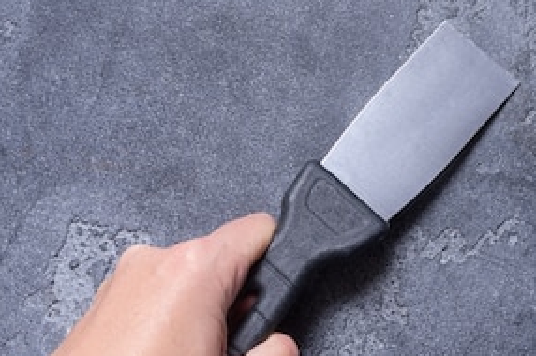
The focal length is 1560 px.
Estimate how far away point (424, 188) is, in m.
0.70
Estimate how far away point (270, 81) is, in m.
0.72
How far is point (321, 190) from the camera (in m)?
0.69
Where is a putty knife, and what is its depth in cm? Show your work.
Position in the image: (375, 169)
Edge pixels: (229, 353), (480, 53)
Size in the image = sqrt((480 - 229)^2 + (353 - 53)^2) = 391 px
True size: about 17.4 cm
Depth = focal length * true size / size in the image = 1560 * 17.4 / 391 = 69.4 cm
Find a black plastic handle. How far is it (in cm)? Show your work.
Position in the image: (302, 248)
Edge pixels: (229, 353), (345, 186)
Size in the image = sqrt((345 - 229)^2 + (353 - 186)^2) = 203 px
True size: about 8.8 cm
Depth = focal length * true size / size in the image = 1560 * 8.8 / 203 = 67.6 cm
